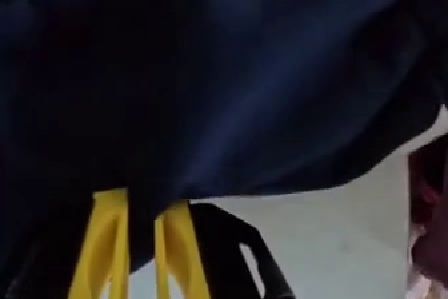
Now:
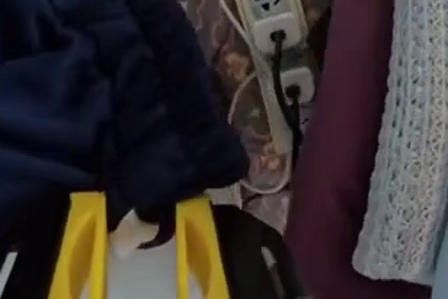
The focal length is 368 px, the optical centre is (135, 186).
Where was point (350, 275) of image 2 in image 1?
out of view
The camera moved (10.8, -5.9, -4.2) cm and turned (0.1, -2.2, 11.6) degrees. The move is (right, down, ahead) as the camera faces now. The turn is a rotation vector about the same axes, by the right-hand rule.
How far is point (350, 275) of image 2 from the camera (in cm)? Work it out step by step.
Match in image 1: out of view, so can't triangulate
Depth ≈ 19.6 cm
